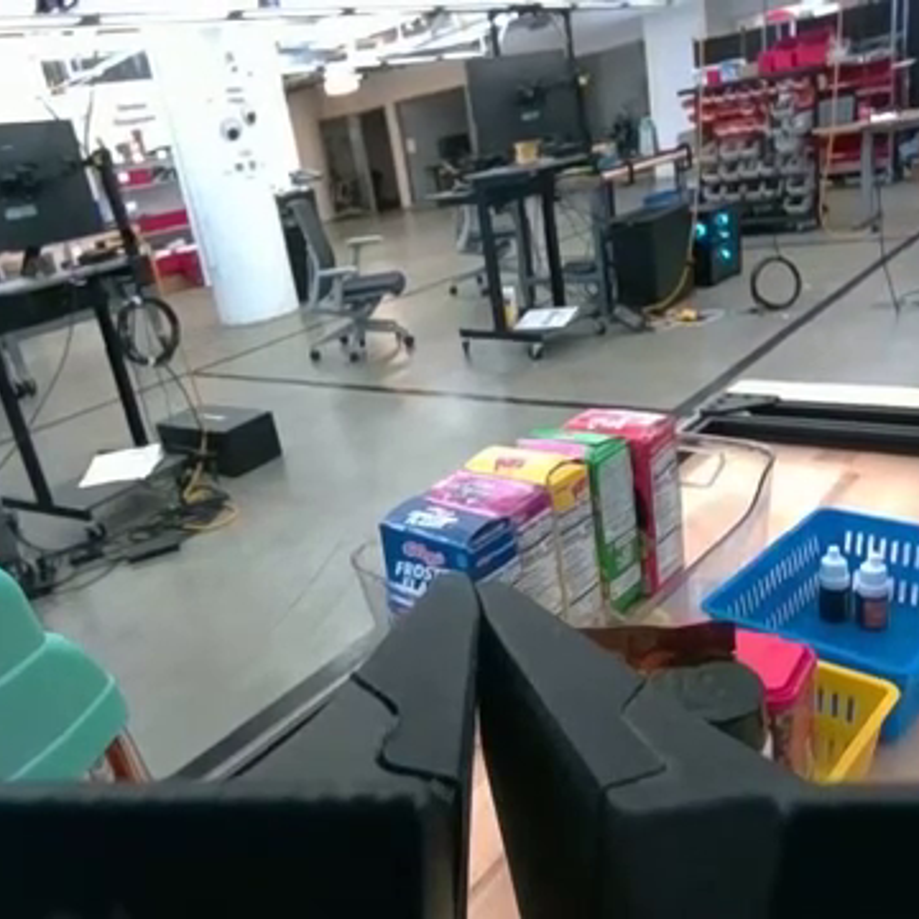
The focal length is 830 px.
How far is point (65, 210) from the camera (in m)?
2.082
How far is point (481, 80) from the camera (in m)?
3.412
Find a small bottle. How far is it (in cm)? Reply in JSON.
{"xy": [869, 575], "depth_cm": 48.8}
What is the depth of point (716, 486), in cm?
70.2
